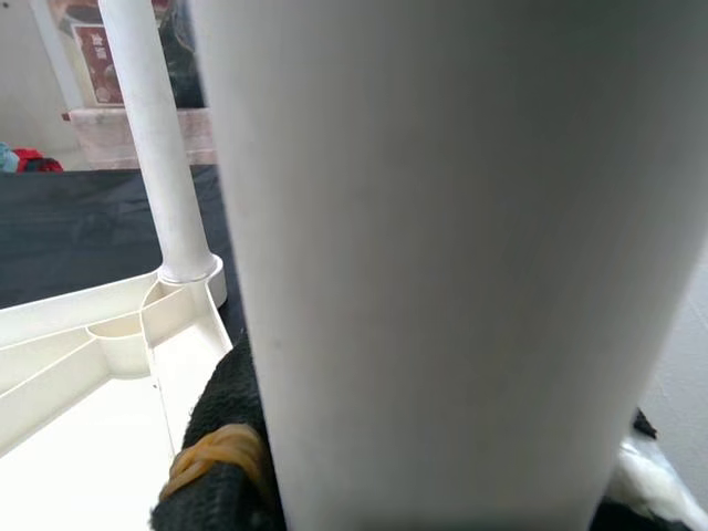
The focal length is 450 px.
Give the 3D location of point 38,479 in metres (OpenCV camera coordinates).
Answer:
(-0.170, 0.118, 0.239)

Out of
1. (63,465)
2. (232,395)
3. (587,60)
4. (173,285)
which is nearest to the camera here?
(587,60)

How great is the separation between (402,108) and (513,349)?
31mm

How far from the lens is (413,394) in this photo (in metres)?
0.06

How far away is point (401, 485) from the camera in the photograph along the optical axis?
0.07m

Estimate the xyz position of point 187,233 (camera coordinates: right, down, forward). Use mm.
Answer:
(-130, -21, 346)

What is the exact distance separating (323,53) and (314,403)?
44 millimetres

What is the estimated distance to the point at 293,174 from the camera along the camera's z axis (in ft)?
0.16

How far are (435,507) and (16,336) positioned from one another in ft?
1.17

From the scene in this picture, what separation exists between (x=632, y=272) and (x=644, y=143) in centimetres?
1.5

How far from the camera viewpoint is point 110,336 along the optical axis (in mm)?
324

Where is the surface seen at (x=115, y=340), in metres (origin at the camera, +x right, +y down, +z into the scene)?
(-0.165, 0.055, 0.306)

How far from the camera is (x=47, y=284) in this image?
0.42 meters

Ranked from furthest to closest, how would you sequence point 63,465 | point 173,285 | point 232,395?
point 173,285, point 63,465, point 232,395

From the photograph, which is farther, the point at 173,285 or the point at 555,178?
the point at 173,285

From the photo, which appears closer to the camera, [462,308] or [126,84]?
[462,308]

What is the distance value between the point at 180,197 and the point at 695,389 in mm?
340

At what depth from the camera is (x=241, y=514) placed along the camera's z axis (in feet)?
0.21

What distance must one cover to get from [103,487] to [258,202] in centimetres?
25.2

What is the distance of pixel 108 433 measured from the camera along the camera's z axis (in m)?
0.26

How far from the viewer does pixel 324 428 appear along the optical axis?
6.3 cm

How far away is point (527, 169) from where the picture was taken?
47 millimetres
